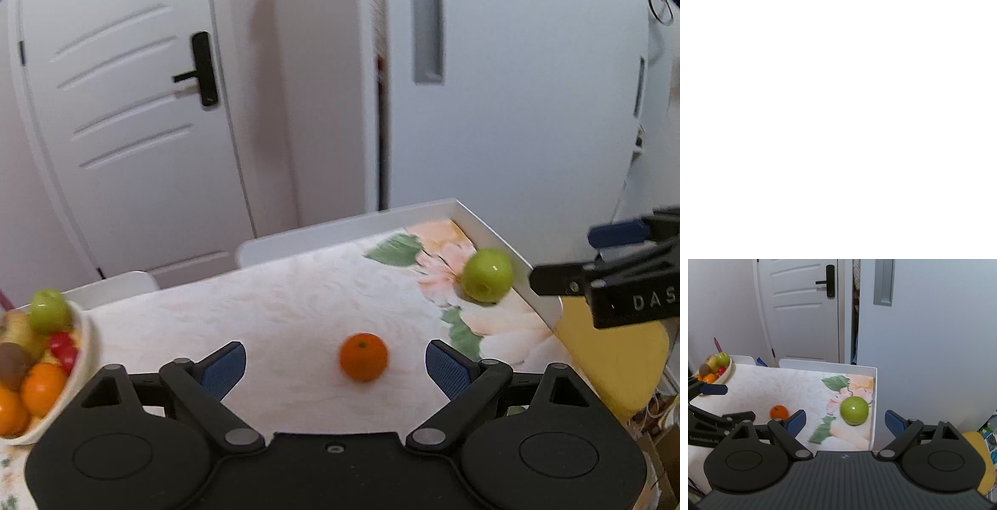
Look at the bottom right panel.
Operator: Give the depth of the black handle @ [830, 281] relative to the camera. (Unit: millimeters)
Robot: Around 928 millimeters.
Operator: Can you estimate how far the black handle @ [830, 281] is from the loose green apple @ [854, 410] in millimeters?
Robot: About 1056 millimeters, straight-line.
Operator: the loose green apple @ [854, 410] how wide
(Unit: millimeters)
Robot: Around 51 millimeters, I'd say.
